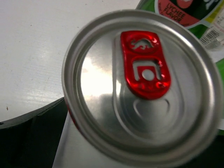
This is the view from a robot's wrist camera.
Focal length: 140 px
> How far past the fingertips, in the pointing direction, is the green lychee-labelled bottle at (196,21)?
0.4 inches
